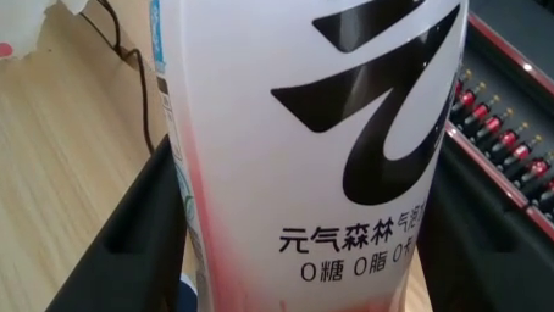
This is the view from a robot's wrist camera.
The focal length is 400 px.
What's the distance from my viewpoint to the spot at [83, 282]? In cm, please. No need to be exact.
7
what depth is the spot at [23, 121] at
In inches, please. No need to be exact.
10
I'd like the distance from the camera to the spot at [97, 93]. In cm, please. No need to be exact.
36
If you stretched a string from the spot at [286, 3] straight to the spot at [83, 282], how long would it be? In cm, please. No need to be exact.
6
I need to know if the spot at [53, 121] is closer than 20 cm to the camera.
no
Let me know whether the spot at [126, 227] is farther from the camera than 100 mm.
no
